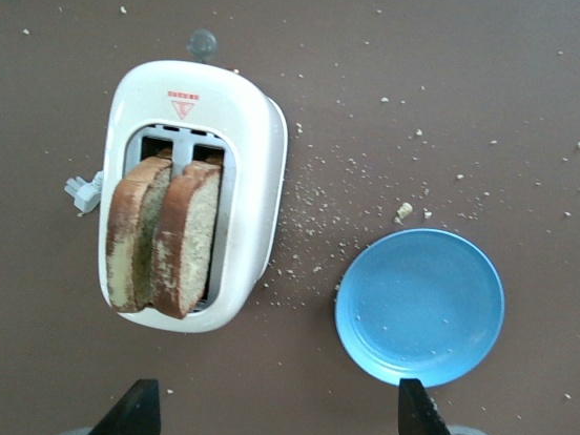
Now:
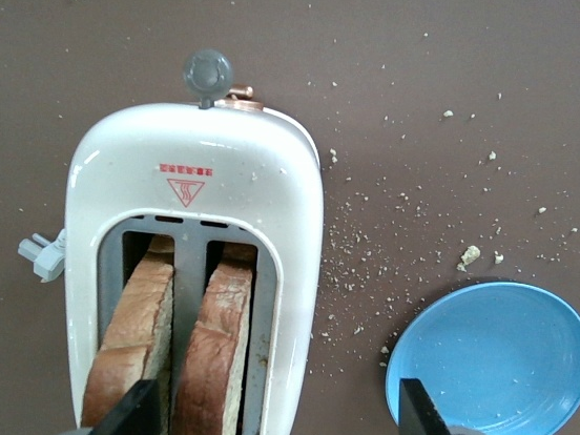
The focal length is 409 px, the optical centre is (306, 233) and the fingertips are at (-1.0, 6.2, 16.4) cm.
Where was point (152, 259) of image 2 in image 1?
[159, 157]
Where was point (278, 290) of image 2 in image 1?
[236, 177]
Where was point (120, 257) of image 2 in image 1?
[139, 154]
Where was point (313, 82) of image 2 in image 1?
[285, 74]
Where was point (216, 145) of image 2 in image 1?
[202, 81]
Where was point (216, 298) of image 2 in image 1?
[193, 166]
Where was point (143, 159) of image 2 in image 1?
[158, 87]
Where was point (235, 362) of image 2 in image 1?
[200, 193]
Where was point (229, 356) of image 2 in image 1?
[196, 183]
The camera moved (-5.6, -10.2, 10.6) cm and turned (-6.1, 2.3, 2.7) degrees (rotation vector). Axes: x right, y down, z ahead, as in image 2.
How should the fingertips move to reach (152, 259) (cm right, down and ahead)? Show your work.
Match in image 1: (159, 157)
Lens distortion: small
Corrected for the turn = (159, 157) rotated by (6.1, -2.3, -2.7) degrees = (132, 117)
Disparity in y = 117 - 259 = -142 px
Pixels from centre = 117 - 233 = -116 px
Depth = (focal length · move down - pixels from centre · move ahead) / disparity = (409 · (-10.2) - (-116) · 10.6) / (-142) = (-4171.8 - (-1229.6)) / (-142) = -2942.2 / (-142) = 20.7 cm
Right of the camera = (x - centre x) · depth / focal length = (152 - 306) · 20.7 / 409 = -7.8 cm
Down from the camera = (y - centre y) · depth / focal length = (259 - 233) · 20.7 / 409 = 1.3 cm
Offset = (right, down, depth) - fingertips = (-7.8, 1.3, 20.7) - (-1.0, 6.2, 16.4) = (-6.8, -4.9, 4.3) cm
If I closed now, would that point be between the fingertips? no
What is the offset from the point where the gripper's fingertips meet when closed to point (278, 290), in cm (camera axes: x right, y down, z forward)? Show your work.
Match in image 1: (236, 177)
Lens distortion: small
Corrected for the turn = (236, 177) rotated by (6.1, -2.3, -2.7) degrees = (214, 135)
Disparity in y = 135 - 290 = -155 px
Pixels from centre = 135 - 233 = -98 px
Depth = (focal length · move down - pixels from centre · move ahead) / disparity = (409 · (-10.2) - (-98) · 10.6) / (-155) = (-4171.8 - (-1038.8)) / (-155) = -3133 / (-155) = 20.2 cm
Right of the camera = (x - centre x) · depth / focal length = (278 - 306) · 20.2 / 409 = -1.4 cm
Down from the camera = (y - centre y) · depth / focal length = (290 - 233) · 20.2 / 409 = 2.8 cm
Offset = (right, down, depth) - fingertips = (-1.4, 2.8, 20.2) - (-1.0, 6.2, 16.4) = (-0.4, -3.4, 3.8) cm
If I closed now, would that point be between the fingertips? no
